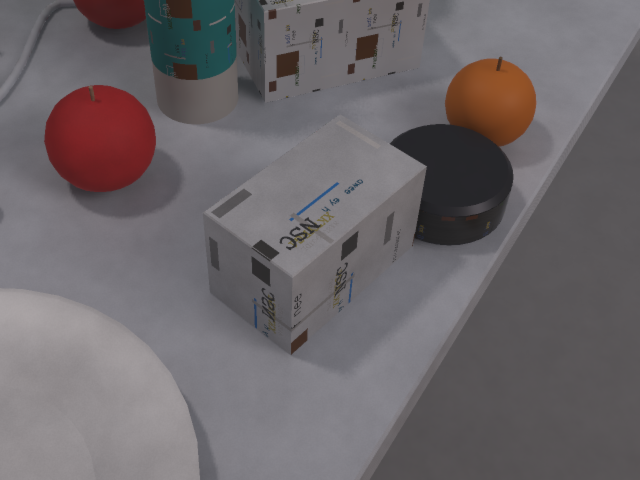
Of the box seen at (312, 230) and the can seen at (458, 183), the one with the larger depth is the can.
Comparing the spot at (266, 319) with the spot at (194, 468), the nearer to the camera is the spot at (194, 468).
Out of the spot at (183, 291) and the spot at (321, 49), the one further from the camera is the spot at (321, 49).
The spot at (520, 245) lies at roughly 68 inches from the camera.
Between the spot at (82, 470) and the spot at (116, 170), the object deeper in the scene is the spot at (116, 170).
